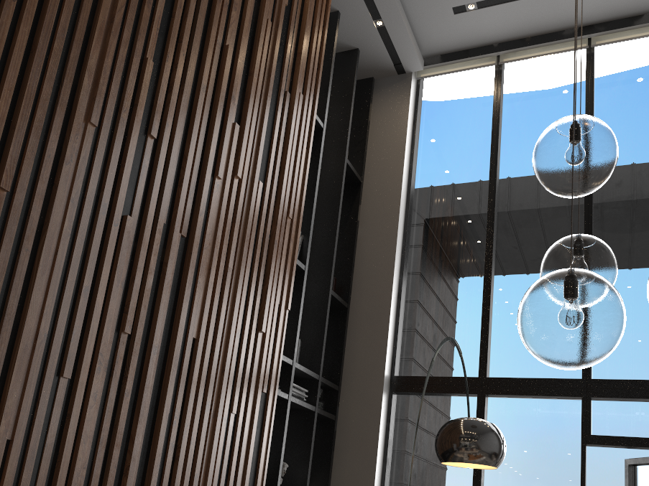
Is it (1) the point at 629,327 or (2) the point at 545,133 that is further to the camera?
(1) the point at 629,327

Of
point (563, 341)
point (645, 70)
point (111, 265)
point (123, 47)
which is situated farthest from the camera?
point (645, 70)

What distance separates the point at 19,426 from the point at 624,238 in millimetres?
5016

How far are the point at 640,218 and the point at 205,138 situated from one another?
12.7 feet

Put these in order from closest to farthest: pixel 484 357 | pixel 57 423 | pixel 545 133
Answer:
pixel 545 133 < pixel 57 423 < pixel 484 357

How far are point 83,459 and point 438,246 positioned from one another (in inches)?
169

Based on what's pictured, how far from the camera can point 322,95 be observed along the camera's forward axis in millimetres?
5989

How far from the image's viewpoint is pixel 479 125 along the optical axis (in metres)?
6.67

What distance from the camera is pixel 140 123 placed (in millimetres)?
3328

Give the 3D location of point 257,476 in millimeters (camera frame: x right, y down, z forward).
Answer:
(-450, 1555, 4031)

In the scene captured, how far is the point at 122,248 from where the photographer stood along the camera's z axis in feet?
10.2

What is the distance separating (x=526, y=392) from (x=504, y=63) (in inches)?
137

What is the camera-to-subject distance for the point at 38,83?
9.22 ft

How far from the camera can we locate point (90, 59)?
3.06m

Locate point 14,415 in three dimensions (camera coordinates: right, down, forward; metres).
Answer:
(-1.24, 0.69, 2.46)

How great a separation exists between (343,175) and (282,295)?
1.96 meters

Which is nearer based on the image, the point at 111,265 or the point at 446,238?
the point at 111,265

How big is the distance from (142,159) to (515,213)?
12.8 feet

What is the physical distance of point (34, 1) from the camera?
282 cm

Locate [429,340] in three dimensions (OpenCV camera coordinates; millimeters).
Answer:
(998, 923, 5900)

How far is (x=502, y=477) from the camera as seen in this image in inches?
201

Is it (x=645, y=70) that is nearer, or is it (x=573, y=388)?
(x=573, y=388)

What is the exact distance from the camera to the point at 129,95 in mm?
3289
